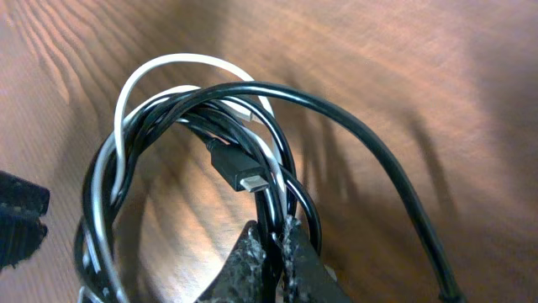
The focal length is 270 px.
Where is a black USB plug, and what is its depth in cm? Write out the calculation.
Location: (239, 169)
Endpoints: (224, 177), (247, 155)
Apparent size = √((247 − 224)² + (177 − 155)²) = 32 px
Actual size ≈ 1.1 cm
Depth = focal length × actual size ÷ apparent size = 270 × 1.1 ÷ 32 = 9.3 cm
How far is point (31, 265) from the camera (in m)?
0.16
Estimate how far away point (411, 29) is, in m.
0.13
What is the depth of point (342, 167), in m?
0.12
